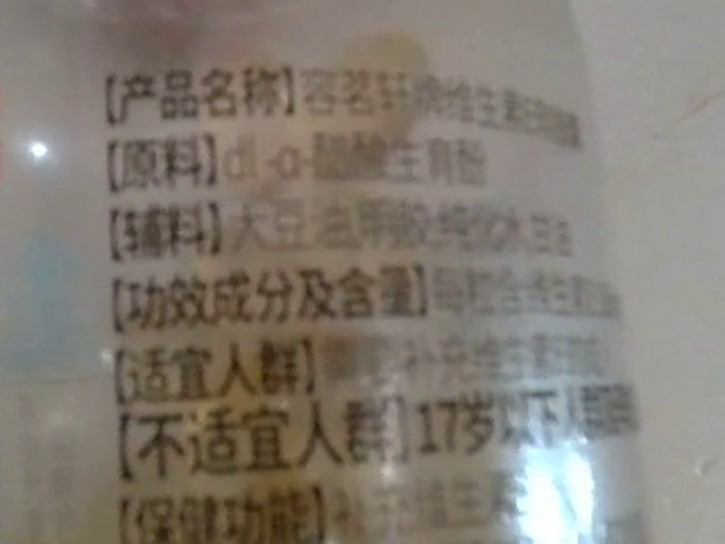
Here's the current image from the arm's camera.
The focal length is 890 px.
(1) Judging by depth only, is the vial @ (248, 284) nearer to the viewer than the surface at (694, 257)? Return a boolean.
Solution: True
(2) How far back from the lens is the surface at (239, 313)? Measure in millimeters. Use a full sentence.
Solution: Measured from the camera, the surface at (239, 313) is 47 millimeters away.
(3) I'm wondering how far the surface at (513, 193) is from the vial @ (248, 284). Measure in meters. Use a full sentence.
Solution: Going straight from the vial @ (248, 284) to the surface at (513, 193) covers 0.019 meters.
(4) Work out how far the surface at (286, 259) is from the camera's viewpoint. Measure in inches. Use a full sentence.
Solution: The distance between the lens and the surface at (286, 259) is 1.9 inches.
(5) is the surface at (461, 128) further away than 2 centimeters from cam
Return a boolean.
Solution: True
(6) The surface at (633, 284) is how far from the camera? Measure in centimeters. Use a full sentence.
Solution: Along the camera's viewing axis, the surface at (633, 284) is 13.3 centimeters out.
